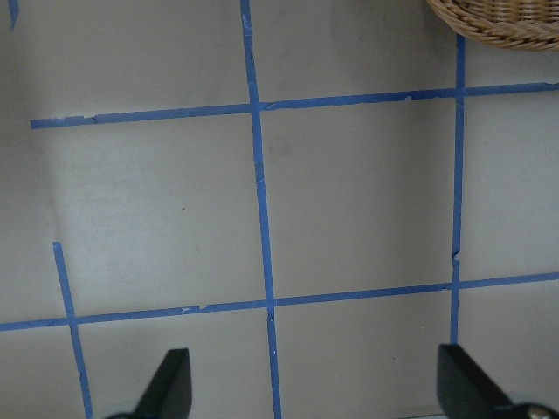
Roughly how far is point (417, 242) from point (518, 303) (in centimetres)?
16.5

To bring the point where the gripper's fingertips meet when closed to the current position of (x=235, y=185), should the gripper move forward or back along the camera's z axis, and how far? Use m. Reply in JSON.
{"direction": "forward", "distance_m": 0.315}

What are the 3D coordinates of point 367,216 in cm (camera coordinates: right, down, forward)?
(10.4, 0.8, 49.2)

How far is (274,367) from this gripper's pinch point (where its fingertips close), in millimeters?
399

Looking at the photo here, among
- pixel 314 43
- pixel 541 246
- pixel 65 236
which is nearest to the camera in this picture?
pixel 314 43

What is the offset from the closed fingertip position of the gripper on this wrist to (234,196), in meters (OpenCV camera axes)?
(-0.067, -0.073, 0.318)

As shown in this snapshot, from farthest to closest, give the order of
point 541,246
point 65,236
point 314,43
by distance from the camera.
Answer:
1. point 541,246
2. point 65,236
3. point 314,43

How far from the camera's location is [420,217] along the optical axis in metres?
0.50

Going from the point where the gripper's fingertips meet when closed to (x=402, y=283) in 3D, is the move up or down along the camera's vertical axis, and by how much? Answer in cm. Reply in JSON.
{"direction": "down", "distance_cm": 3.6}

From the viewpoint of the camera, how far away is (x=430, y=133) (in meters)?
0.47

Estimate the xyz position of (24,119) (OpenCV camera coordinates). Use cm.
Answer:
(-28.4, -10.0, 44.6)

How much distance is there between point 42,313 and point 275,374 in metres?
0.30

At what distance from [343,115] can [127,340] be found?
0.38 m

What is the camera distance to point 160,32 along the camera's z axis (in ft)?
1.43

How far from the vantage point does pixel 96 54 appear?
1.430 ft

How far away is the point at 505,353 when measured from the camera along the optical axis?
544 millimetres

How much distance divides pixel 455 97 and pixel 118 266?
44.3 centimetres

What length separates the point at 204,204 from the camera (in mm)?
478

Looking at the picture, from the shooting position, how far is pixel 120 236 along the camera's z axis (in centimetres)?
48.1

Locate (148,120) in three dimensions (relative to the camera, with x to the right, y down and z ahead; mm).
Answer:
(-148, -99, 454)

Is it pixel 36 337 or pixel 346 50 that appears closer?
pixel 346 50

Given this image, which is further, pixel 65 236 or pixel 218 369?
pixel 218 369

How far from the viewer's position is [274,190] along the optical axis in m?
0.48

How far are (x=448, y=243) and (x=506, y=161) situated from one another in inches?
4.69

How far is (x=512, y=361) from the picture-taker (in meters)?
0.55

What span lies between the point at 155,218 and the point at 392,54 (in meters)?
0.33
